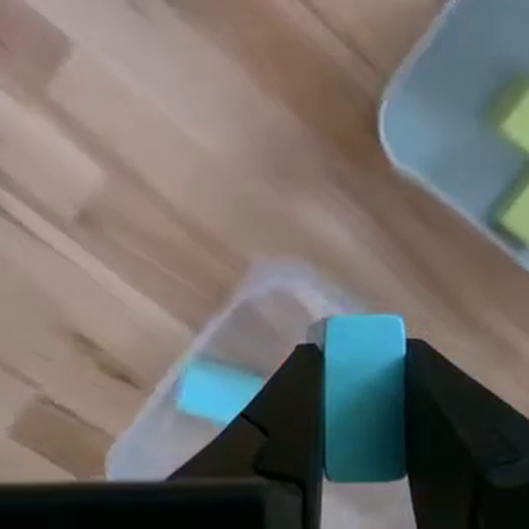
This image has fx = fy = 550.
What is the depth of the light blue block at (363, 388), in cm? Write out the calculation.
Actual span: about 2.8 cm
Edge pixels: (358, 315), (371, 482)
Span in pixels = sqrt((371 - 358)^2 + (482 - 315)^2) = 168 px
Depth = focal length * actual span / span in pixels = 550 * 2.8 / 168 = 9.2 cm
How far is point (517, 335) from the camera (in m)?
0.34
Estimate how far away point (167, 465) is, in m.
0.35
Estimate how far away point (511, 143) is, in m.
0.30
